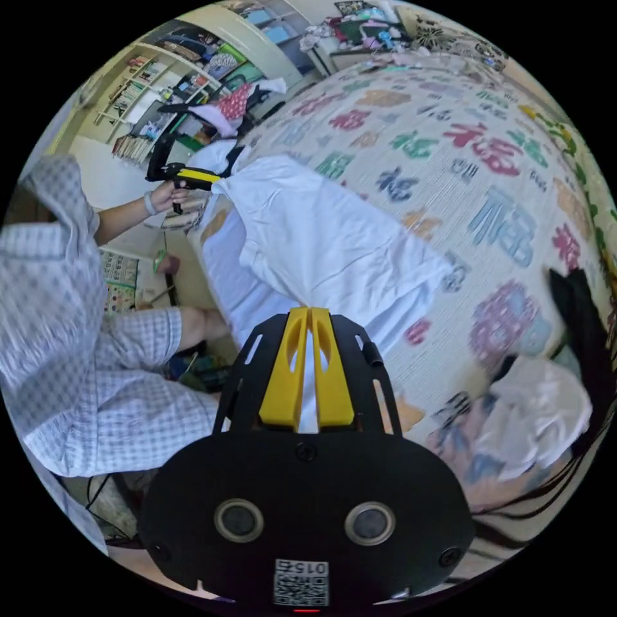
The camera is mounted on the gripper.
Query: Which has the larger depth value, the spot at (455, 242) or the spot at (335, 397)? Tell me briefly.
Result: The spot at (455, 242) is the more distant one.
Query: What's the distance from my viewpoint to the spot at (412, 256) (centimeters)? Round it. Tell me briefly.
Result: I'd say 24 centimeters.
Query: Please tell me the depth of the spot at (438, 286) as seen from the camera. [centimeters] Round it. Tell me briefly.
Result: 22 centimeters, roughly.
Query: camera to the spot at (407, 211) distance pls
[centimeters] Round it. Tell me briefly.
Result: Approximately 25 centimeters.
Query: Could you work out the distance between the spot at (441, 346) and the spot at (455, 242) (centimeters)? Round it. Tell me briefly.
Result: Close to 16 centimeters.
Query: Straight-line distance, the spot at (438, 286) to the spot at (335, 397) (centimeters)? Round it. Tell me briefly.
Result: My estimate is 25 centimeters.
Query: What distance is the spot at (404, 290) from the camera at (centimeters)? Round it. Tell me briefly.
Result: 23 centimeters, roughly.
